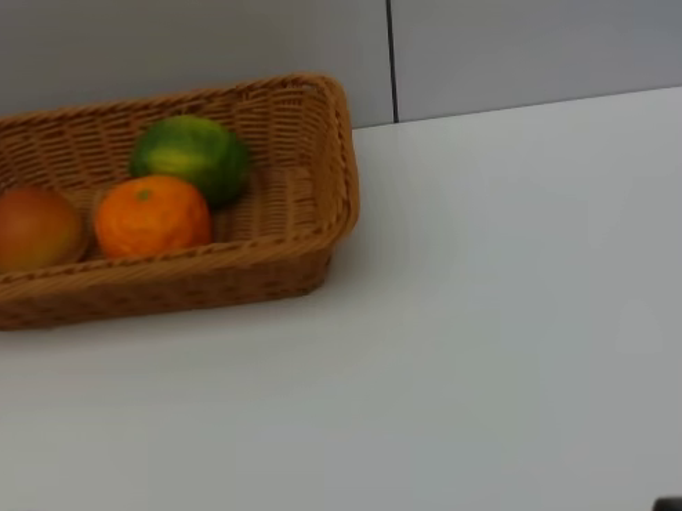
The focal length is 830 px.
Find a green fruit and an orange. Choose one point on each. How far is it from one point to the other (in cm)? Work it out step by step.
Green fruit: pixel (191, 148), depth ≈ 56.6 cm
Orange: pixel (153, 214), depth ≈ 52.0 cm
Offset in the image plane ≈ 5.4 cm
Depth offset = 56.6 - 52.0 = 4.6 cm
Straight-line distance = √(offset in the image plane² + depth offset²) = √(5.4² + 4.6²) = 7.1 cm
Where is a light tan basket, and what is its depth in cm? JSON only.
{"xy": [271, 252], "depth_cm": 47.5}
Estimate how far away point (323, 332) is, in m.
0.526
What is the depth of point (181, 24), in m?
0.588
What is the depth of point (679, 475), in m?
0.423
